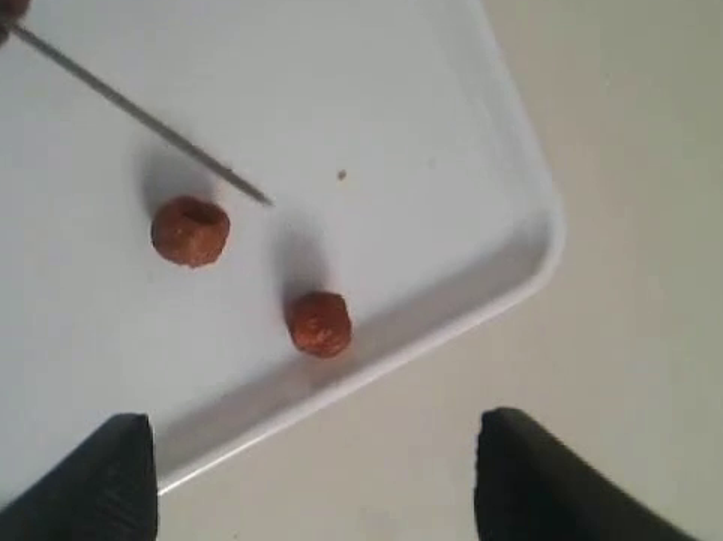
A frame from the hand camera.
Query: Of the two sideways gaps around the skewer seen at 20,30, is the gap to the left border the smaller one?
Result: Yes
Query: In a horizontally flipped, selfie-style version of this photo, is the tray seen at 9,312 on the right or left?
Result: Right
